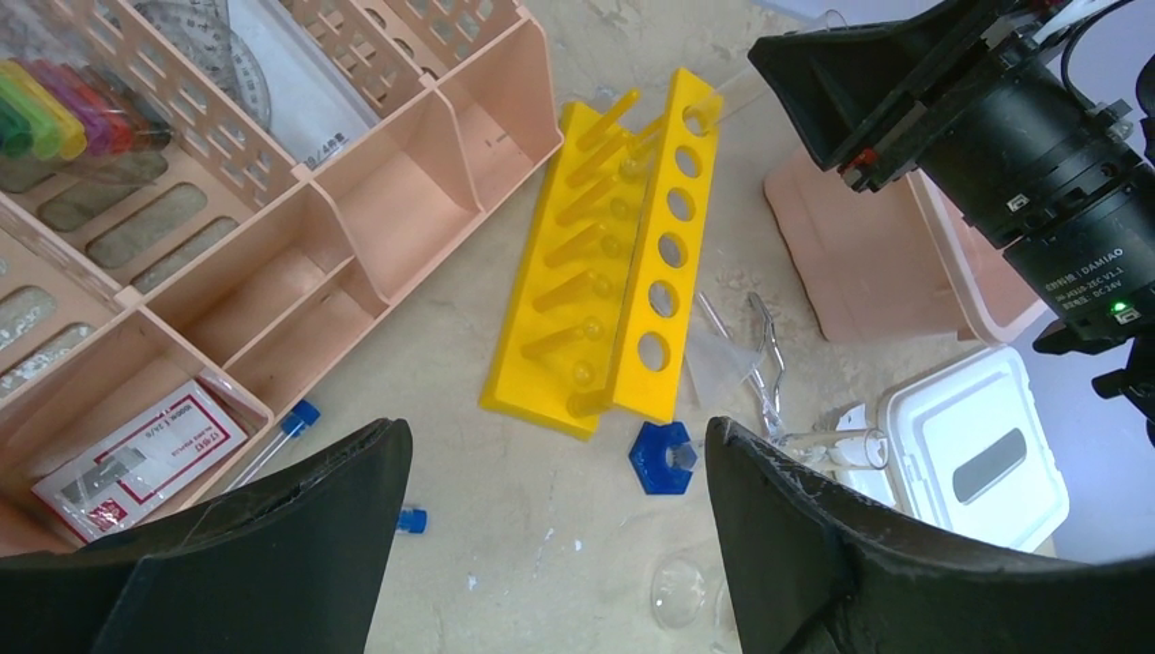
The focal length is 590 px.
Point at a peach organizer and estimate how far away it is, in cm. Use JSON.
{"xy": [243, 320], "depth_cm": 28.8}
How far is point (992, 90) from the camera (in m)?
0.222
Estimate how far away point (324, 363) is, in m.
0.302
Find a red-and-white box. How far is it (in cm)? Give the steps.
Position in the image: (106, 489)
Edge pixels: (117, 430), (164, 500)
Size in the image = sqrt((164 - 117)^2 + (500 - 430)^2) = 84 px
Actual size ≈ 3.6 cm
Distance = focal length * actual size / size in the image = 590 * 3.6 / 84 = 25.3 cm
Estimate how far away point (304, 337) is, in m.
0.302
